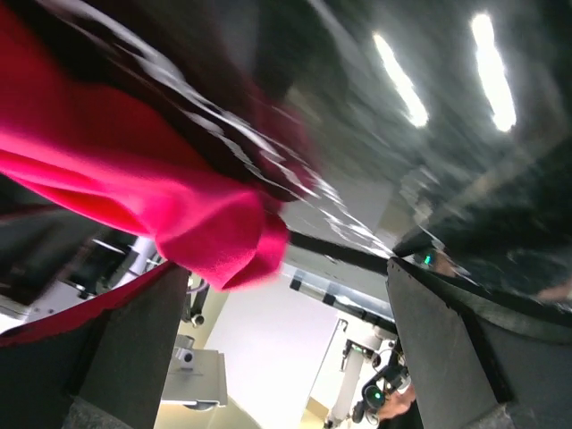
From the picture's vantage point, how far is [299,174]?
0.328 feet

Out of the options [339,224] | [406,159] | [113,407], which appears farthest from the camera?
[339,224]

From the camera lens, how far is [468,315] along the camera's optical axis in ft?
0.276

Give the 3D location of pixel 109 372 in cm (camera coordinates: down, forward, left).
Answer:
(3.8, 8.5, 4.4)

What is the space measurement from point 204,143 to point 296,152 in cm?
3.8

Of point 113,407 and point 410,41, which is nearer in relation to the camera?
point 410,41

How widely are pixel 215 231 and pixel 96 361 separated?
5.3 centimetres

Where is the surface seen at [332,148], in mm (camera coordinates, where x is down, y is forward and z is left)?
(-15, 74, -9)

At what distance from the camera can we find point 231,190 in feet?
0.370

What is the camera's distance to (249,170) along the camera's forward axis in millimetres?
118

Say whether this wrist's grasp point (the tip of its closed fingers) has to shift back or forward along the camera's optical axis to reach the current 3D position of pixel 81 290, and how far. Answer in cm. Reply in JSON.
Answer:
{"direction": "forward", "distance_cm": 31.4}

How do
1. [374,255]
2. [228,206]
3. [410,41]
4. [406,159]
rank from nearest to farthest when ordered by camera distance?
[410,41] < [406,159] < [228,206] < [374,255]

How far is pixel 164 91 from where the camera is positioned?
0.084 metres

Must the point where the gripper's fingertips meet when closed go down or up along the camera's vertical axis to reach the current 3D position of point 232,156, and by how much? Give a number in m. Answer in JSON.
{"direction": "up", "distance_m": 0.039}

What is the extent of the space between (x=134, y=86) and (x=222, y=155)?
0.112ft

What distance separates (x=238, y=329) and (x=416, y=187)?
2.758 meters

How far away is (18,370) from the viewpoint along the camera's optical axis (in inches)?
2.24

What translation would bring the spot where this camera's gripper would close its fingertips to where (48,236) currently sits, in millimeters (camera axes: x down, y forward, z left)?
(-8, 67, 149)

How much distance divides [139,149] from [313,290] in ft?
2.594

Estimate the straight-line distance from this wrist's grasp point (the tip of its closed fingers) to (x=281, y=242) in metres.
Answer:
0.010

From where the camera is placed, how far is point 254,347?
8.468ft

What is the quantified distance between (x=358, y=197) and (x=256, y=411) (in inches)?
109.70

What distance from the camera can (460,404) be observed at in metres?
0.086

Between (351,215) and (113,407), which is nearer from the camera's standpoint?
(113,407)

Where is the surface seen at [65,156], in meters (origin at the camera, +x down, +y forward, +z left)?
(-0.014, 0.082, 0.053)

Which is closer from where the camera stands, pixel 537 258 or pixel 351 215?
pixel 537 258

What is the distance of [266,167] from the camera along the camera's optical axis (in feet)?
0.349
